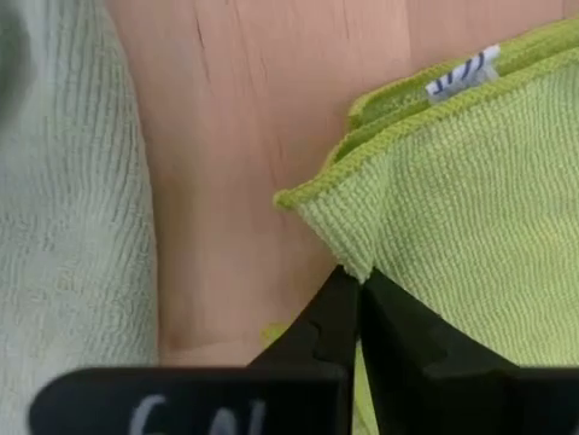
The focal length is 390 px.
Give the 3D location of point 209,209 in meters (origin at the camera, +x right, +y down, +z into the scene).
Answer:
(-0.024, -0.002, 0.125)

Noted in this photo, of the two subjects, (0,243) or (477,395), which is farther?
(0,243)

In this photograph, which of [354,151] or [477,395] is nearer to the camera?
[477,395]

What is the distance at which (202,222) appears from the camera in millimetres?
126

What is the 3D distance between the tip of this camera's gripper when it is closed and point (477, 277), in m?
0.037

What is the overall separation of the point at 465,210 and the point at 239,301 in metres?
0.077

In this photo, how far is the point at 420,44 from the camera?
111 mm

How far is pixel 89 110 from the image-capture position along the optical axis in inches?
4.07

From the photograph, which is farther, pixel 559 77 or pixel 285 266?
pixel 285 266

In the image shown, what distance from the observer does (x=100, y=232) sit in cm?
11.1

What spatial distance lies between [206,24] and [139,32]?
18 millimetres

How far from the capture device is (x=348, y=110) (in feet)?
0.383

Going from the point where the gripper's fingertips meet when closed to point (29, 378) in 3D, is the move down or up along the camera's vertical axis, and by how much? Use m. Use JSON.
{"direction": "down", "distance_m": 0.032}

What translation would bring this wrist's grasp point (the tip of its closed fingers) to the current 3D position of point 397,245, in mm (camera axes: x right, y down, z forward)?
(10, -10, 4)

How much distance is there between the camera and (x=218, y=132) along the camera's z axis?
0.118 meters

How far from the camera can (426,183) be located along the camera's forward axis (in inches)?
4.19

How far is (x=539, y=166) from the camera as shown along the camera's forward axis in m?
0.108

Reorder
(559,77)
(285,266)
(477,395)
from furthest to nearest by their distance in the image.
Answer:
(285,266) > (559,77) > (477,395)

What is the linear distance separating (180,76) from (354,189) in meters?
0.059

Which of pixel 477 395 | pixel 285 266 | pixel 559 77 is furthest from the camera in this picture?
pixel 285 266

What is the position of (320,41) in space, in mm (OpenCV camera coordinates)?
(9, -50, 111)

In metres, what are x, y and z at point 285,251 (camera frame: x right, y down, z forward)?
(-0.001, 0.011, 0.129)

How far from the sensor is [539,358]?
0.403ft

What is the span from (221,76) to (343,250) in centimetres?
6.0

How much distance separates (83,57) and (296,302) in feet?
0.303

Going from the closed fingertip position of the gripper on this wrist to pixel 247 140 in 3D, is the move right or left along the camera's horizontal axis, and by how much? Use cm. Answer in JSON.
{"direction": "left", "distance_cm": 3.3}

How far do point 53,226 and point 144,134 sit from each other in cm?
3.4
